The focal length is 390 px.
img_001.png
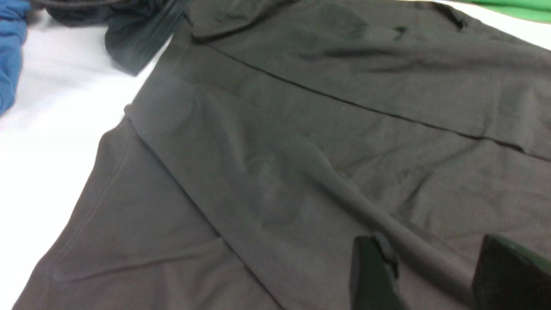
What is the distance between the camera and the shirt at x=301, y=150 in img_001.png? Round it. 0.43 m.
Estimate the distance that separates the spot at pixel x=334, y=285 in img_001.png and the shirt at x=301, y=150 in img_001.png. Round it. 0.15 m.
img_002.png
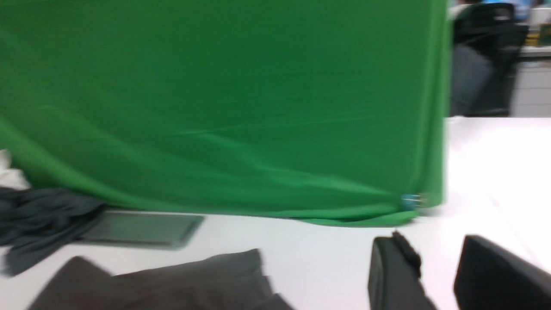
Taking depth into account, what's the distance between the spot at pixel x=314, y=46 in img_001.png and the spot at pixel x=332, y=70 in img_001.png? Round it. 0.05 m.
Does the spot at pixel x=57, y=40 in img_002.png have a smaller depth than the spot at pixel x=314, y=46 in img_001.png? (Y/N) N.
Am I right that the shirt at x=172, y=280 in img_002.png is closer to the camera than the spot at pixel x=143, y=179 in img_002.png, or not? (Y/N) Y.
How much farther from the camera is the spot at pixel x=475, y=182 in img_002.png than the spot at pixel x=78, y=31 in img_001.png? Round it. 0.26 m.
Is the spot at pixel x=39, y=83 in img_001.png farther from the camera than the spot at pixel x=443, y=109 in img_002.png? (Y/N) N.
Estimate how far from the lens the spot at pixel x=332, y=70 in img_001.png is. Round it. 0.47 m.
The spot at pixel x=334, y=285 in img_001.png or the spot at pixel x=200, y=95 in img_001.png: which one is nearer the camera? The spot at pixel x=334, y=285 in img_001.png.
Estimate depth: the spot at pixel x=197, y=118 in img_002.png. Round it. 0.73 m.
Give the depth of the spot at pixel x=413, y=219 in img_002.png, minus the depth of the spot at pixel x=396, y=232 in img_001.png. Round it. 0.37 m.
